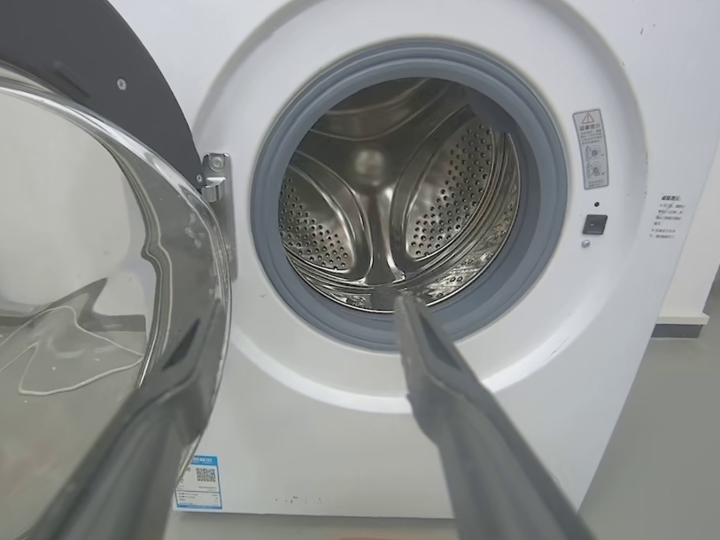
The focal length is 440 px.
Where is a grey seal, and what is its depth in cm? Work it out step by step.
Pixel: (544, 155)
Edges: (250, 221), (565, 165)
Apparent span = sqrt((565 - 250)^2 + (221 - 165)^2) = 320 px
Real span ≈ 33.7 cm
Depth = focal length * real span / apparent span = 440 * 33.7 / 320 = 46.3 cm
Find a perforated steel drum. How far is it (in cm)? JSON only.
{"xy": [392, 198], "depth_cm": 84.9}
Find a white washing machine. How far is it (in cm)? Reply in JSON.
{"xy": [634, 349], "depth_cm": 51.5}
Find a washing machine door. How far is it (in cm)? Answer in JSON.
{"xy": [20, 32], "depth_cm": 23.6}
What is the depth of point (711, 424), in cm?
86.8
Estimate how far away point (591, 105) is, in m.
0.424
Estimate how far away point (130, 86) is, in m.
0.311
